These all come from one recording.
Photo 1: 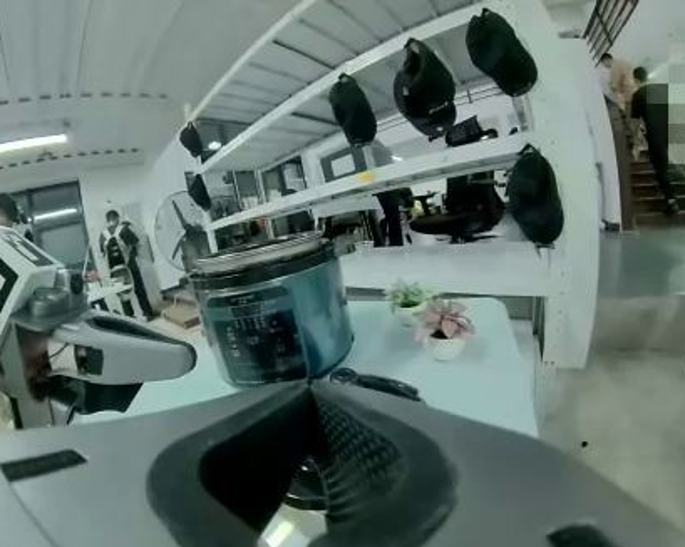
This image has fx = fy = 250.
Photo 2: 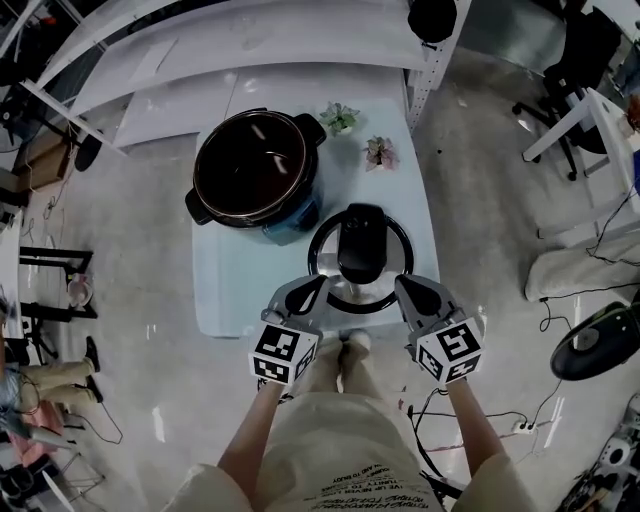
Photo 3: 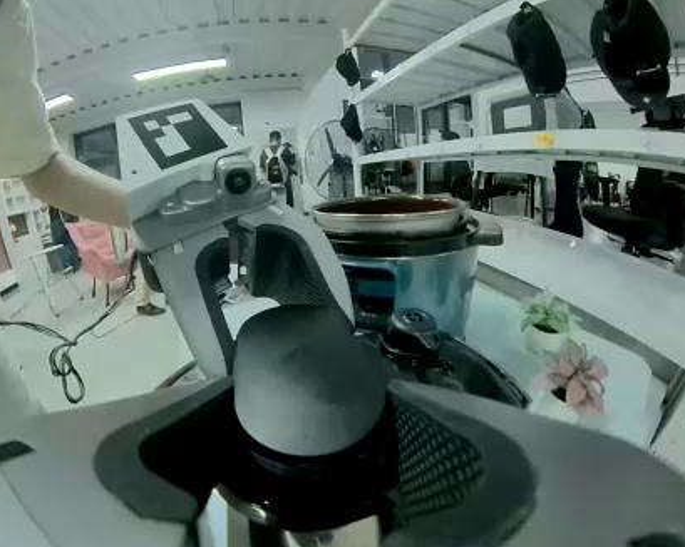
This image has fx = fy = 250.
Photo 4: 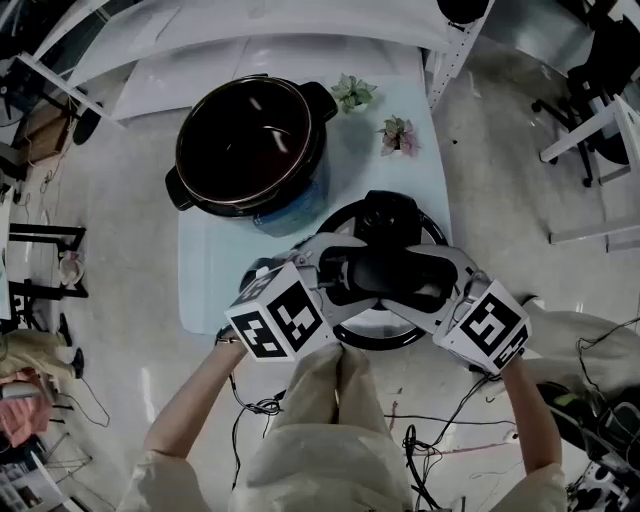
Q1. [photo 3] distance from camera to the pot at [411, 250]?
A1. 0.25 m

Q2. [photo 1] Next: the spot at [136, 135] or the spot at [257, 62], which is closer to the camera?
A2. the spot at [257, 62]

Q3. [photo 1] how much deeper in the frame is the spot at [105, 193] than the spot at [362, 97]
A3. 2.40 m

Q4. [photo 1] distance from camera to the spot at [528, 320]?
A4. 1.30 m

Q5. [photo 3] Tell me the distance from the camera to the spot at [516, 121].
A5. 0.77 m

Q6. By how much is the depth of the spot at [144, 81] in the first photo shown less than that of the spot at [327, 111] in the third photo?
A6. 2.38 m

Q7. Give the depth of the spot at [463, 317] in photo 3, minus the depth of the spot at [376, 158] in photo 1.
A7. -0.75 m

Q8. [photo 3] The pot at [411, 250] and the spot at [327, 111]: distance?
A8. 5.02 m

